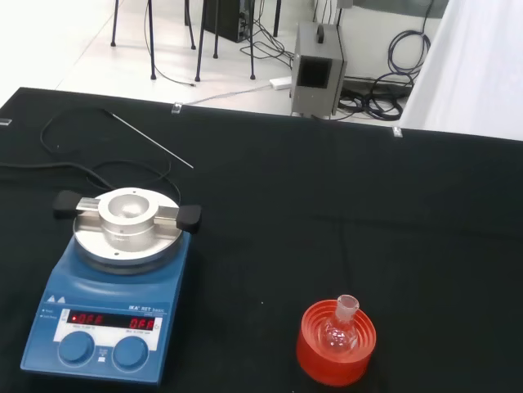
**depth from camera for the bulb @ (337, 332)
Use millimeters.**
617 mm

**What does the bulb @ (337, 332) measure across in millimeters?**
41 mm

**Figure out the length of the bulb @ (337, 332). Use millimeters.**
68 mm

